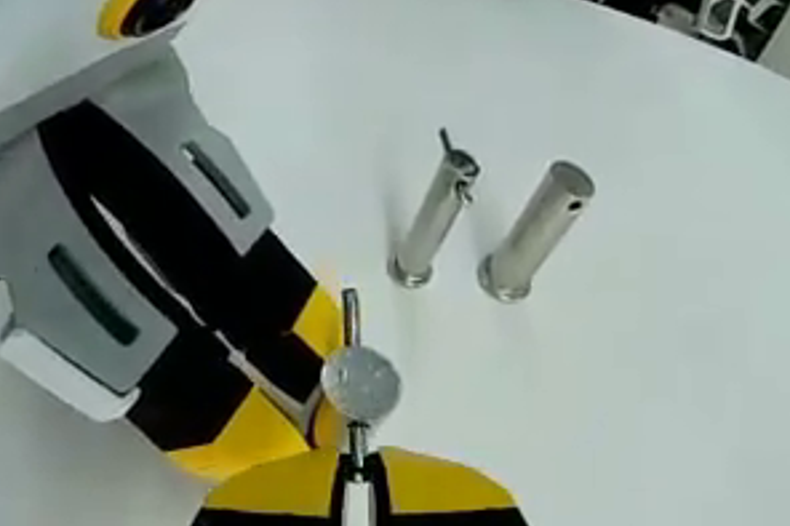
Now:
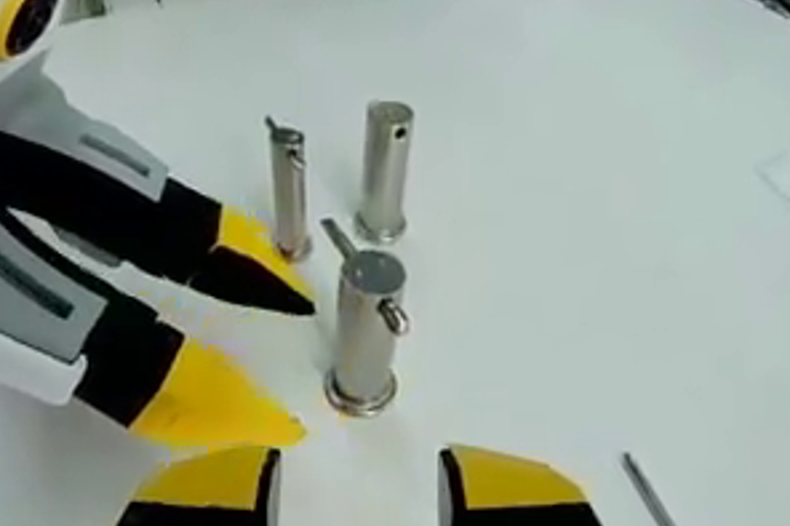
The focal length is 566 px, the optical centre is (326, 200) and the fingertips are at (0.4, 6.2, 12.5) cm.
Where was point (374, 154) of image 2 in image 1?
[534, 212]
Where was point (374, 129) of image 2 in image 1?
[548, 188]
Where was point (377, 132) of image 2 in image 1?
[550, 192]
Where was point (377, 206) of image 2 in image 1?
[512, 264]
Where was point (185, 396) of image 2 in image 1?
[238, 438]
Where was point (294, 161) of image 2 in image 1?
[460, 193]
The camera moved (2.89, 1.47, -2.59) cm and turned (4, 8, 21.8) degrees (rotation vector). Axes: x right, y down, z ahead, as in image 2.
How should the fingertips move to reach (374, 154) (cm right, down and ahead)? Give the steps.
In image 1: (534, 212)
Lens distortion: too large to triangulate
Depth ~ 24.2 cm
Right of the camera = (x - centre x) * depth / focal length = (374 - 326) * 24.2 / 566 = 2.1 cm
Down from the camera = (y - centre y) * depth / focal length = (154 - 200) * 24.2 / 566 = -2.0 cm
From the fingertips = (right, down, depth) - fingertips = (2.1, -2.0, 24.2) - (0.4, 6.2, 12.5) = (1.7, -8.2, 11.7) cm
Between the fingers? no
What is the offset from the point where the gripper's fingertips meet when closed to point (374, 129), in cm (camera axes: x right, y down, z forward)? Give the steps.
In image 1: (548, 188)
Lens distortion: too large to triangulate
Depth ~ 23.5 cm
Right of the camera = (x - centre x) * depth / focal length = (374 - 326) * 23.5 / 566 = 2.0 cm
Down from the camera = (y - centre y) * depth / focal length = (129 - 200) * 23.5 / 566 = -2.9 cm
From the fingertips = (right, down, depth) - fingertips = (2.0, -2.9, 23.5) - (0.4, 6.2, 12.5) = (1.6, -9.1, 11.0) cm
Between the fingers? no
